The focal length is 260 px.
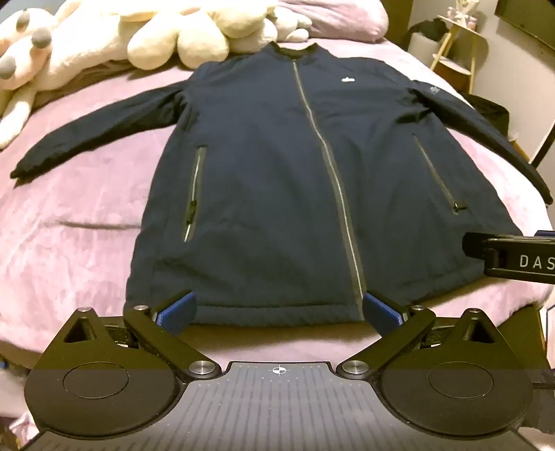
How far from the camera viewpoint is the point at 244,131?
37.9 cm

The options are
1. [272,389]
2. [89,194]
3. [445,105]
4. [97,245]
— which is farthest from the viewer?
[445,105]

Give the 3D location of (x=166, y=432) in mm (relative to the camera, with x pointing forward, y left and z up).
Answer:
(37, 23, -41)

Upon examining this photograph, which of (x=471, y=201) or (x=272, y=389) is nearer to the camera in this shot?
(x=272, y=389)

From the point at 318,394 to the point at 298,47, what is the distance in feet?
3.00

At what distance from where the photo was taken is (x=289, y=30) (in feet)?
2.32

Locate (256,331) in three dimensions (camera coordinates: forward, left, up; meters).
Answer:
(0.240, 0.021, -0.101)

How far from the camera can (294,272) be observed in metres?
0.25

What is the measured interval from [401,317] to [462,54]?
2.61m

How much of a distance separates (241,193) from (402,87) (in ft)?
1.49

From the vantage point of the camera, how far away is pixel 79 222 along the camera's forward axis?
29.5 centimetres

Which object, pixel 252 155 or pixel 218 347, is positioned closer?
pixel 218 347

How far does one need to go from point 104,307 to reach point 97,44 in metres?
0.87

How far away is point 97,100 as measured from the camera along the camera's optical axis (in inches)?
21.73

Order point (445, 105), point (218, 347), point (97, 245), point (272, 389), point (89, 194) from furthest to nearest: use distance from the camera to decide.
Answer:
1. point (445, 105)
2. point (89, 194)
3. point (97, 245)
4. point (218, 347)
5. point (272, 389)

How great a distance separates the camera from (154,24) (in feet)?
1.72

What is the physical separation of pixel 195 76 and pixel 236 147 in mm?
285

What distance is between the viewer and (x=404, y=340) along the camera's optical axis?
7.2 cm

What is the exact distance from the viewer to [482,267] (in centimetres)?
25.7

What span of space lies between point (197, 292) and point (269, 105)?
0.35m

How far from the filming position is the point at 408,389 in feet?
0.16

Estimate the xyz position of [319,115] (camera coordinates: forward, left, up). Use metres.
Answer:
(0.418, -0.071, 0.198)

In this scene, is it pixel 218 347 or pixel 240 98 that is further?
pixel 240 98
